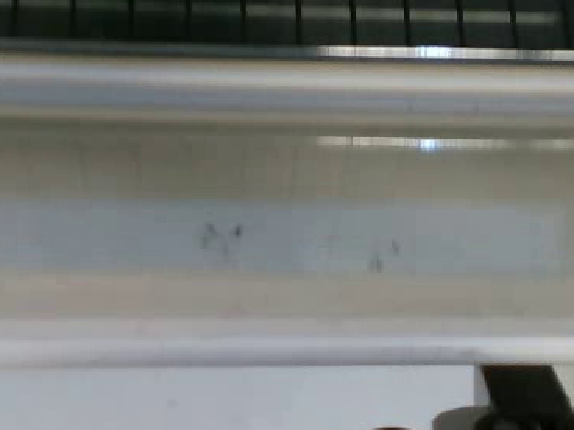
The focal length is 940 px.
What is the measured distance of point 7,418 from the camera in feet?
1.217

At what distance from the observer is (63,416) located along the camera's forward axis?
0.372 m

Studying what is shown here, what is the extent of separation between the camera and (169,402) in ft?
1.229

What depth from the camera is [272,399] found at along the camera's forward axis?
37.5 centimetres

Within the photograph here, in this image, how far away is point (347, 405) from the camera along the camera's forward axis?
1.229 ft

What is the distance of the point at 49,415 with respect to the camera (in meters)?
0.372
